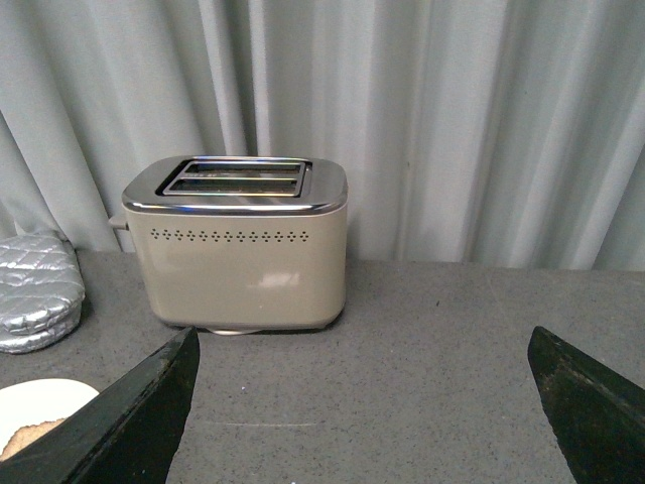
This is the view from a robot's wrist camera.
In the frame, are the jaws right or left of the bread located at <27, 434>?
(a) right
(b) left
a

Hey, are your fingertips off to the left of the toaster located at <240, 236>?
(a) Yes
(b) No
b

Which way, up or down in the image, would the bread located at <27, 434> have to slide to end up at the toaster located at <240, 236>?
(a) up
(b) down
a

